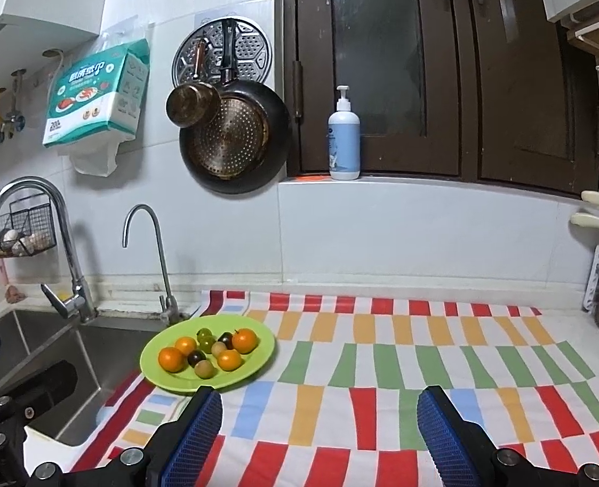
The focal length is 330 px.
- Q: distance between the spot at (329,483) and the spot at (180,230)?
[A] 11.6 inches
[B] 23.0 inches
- [B] 23.0 inches
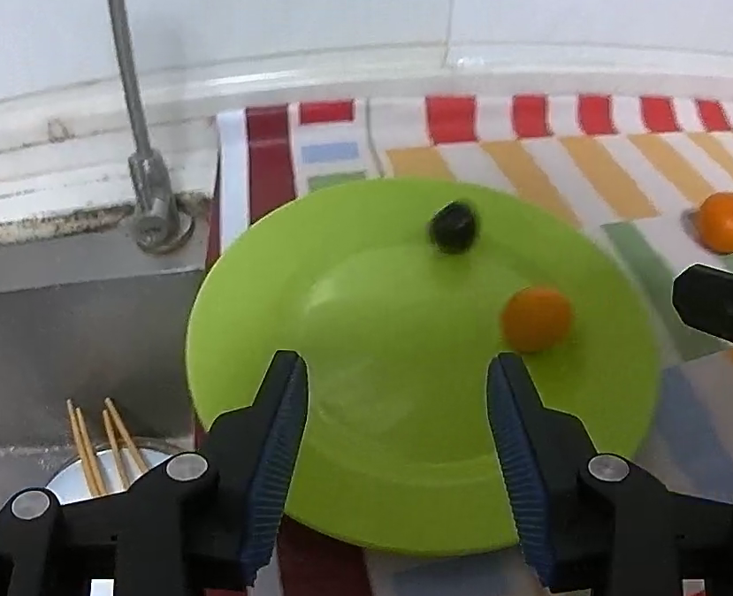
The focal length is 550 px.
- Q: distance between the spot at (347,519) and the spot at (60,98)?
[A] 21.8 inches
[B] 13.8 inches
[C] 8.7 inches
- [B] 13.8 inches
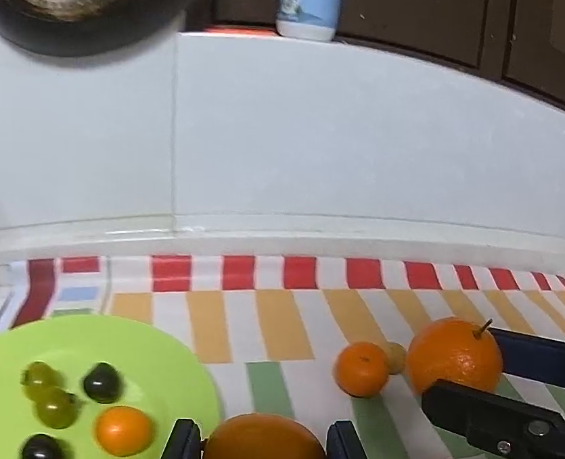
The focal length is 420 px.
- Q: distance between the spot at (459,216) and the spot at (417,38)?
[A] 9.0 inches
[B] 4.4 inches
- [A] 9.0 inches
